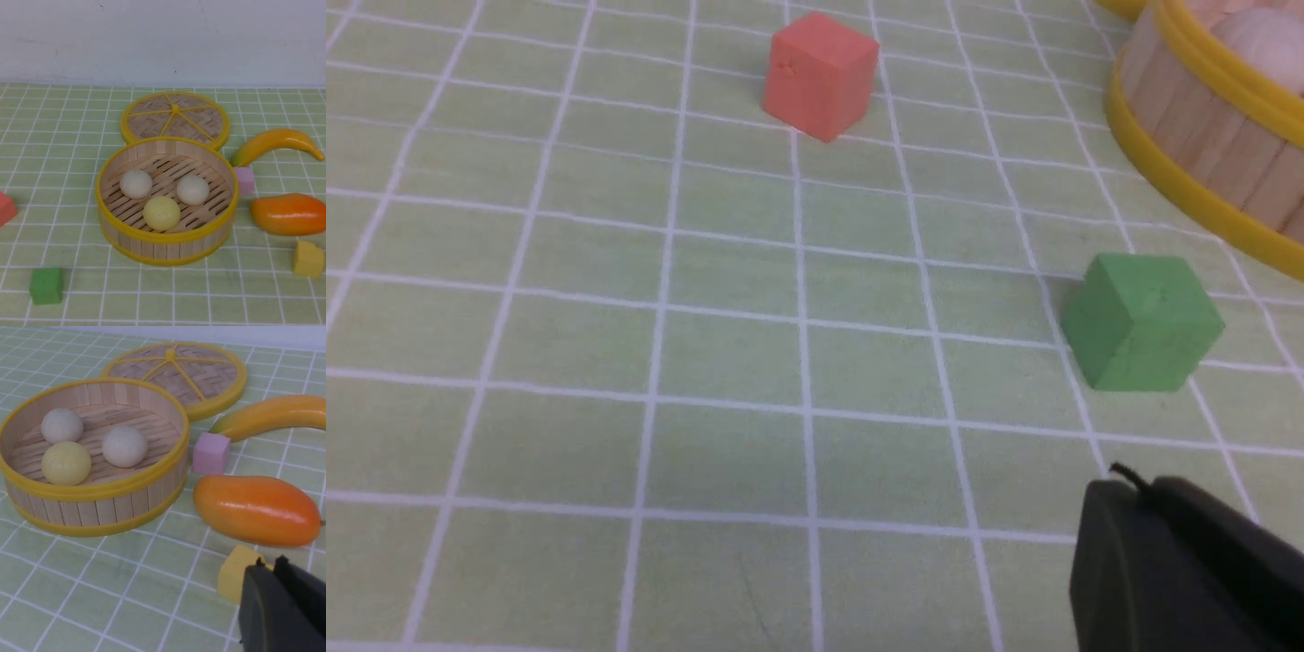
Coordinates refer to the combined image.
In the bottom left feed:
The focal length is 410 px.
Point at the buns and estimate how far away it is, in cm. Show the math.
Pixel: (61, 425)
Edge pixels: (41, 428), (82, 422)
Apparent size = √((82 − 41)² + (428 − 422)²) = 41 px
Actual size ≈ 5.1 cm
Distance from the camera = focal length × actual size ÷ apparent size = 410 × 5.1 ÷ 41 = 51.0 cm
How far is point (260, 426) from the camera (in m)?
0.51
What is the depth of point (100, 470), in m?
0.46
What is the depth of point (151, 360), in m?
0.64
